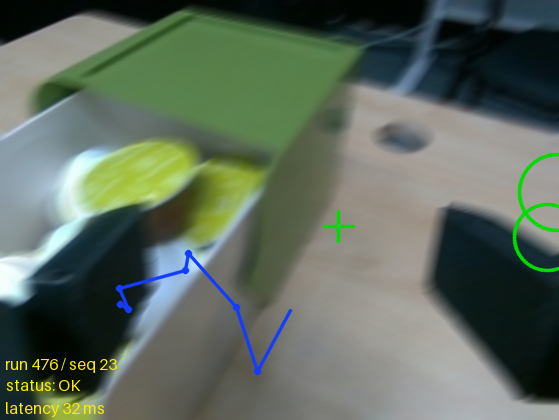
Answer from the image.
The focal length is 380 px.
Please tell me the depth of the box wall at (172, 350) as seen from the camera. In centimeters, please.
Approx. 14.0 centimeters

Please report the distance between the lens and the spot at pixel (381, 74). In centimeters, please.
Approx. 171.3 centimeters

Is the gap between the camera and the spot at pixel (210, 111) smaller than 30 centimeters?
Yes

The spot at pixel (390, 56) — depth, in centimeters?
Approx. 184.1 centimeters

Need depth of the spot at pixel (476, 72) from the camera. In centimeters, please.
Approx. 88.4 centimeters

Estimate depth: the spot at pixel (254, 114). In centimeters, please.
Approx. 18.3 centimeters

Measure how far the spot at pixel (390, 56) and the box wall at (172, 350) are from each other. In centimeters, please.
Approx. 195.6 centimeters

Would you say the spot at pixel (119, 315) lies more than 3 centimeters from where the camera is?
Yes

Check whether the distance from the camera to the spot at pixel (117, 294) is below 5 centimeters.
No

